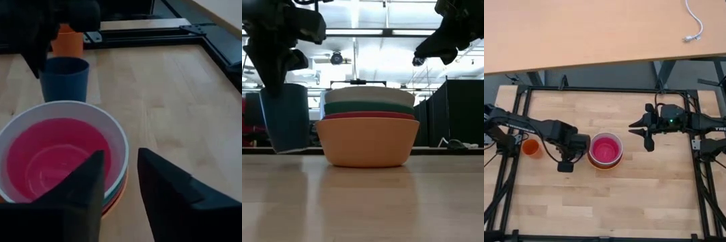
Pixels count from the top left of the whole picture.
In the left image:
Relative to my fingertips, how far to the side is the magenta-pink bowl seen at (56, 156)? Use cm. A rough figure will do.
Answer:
Left 7 cm.
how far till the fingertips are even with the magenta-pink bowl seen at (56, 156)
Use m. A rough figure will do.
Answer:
0.17 m.
